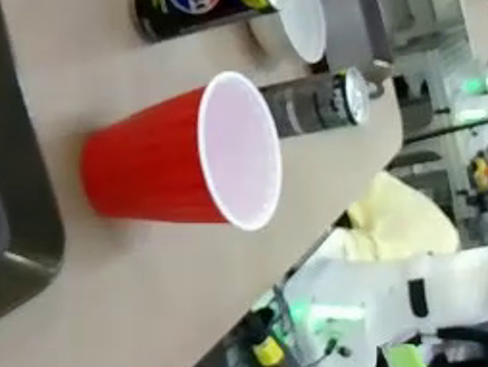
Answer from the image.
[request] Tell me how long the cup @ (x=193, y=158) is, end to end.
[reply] 12.8 cm
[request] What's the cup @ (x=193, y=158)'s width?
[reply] 7.8 cm
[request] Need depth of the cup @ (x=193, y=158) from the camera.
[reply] 38.9 cm
